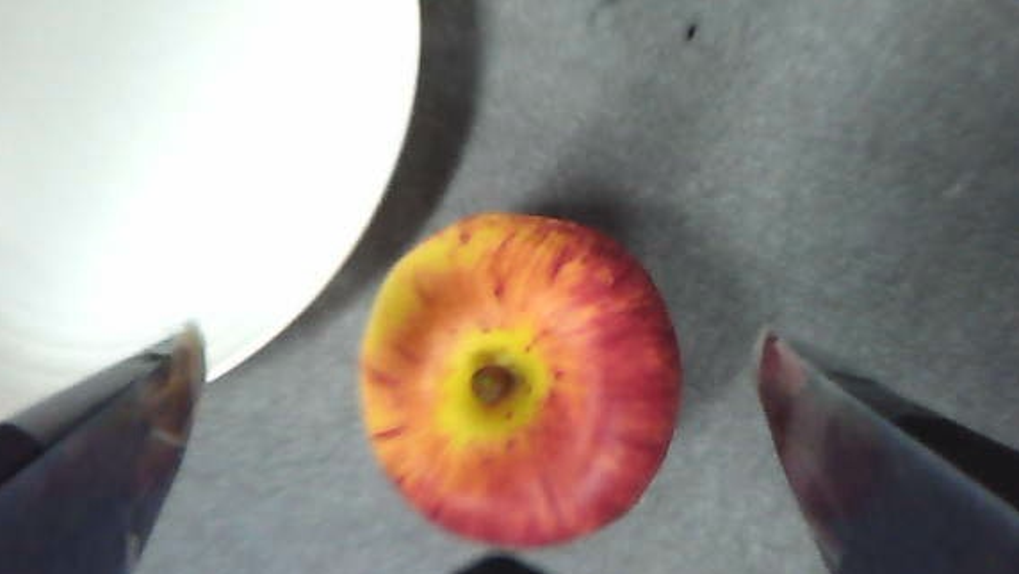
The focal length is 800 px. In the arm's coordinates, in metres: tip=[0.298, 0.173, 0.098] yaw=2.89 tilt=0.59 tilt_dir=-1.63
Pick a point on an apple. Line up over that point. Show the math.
Apple: pixel (521, 380)
Going straight down, the gripper lands at: (500, 352)
Gap right in the image: about 0.004 m
Gap up in the image: about -0.005 m
Image right, in the arm's axes = (cos(yaw), sin(yaw)) = (cos(2.89), sin(2.89)) = (-0.969, 0.249)
Image up, in the arm's axes = (-sin(yaw), cos(yaw)) = (-0.249, -0.969)
Move = gap right * image right + gap up * image up = 0.004 * (-0.969, 0.249) + (-0.005) * (-0.249, -0.969) = (-0.003, 0.006) m
New position = tip + move = (0.298, 0.173) + (-0.003, 0.006) = (0.295, 0.179) m
Distance to move = sqrt((-0.003)^2 + 0.006^2) = 0.007 m
Lined up before the move (within 0.02 m)? 0.007 < 0.02, so yes
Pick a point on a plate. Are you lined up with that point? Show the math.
Plate: pixel (125, 72)
Going straight down, the gripper lands at: (500, 352)
Gap right in the image: about -0.123 m
Gap up in the image: about 0.084 m
Image right, in the arm's axes = (cos(yaw), sin(yaw)) = (cos(2.89), sin(2.89)) = (-0.969, 0.249)
Image up, in the arm's axes = (-sin(yaw), cos(yaw)) = (-0.249, -0.969)
Move = gap right * image right + gap up * image up = -0.123 * (-0.969, 0.249) + 0.084 * (-0.249, -0.969) = (0.098, -0.112) m
New position = tip + move = (0.298, 0.173) + (0.098, -0.112) = (0.396, 0.061) m
Distance to move = sqrt(0.098^2 + (-0.112)^2) = 0.149 m
Lined up (within 0.02 m)? 0.149 >= 0.02, so no
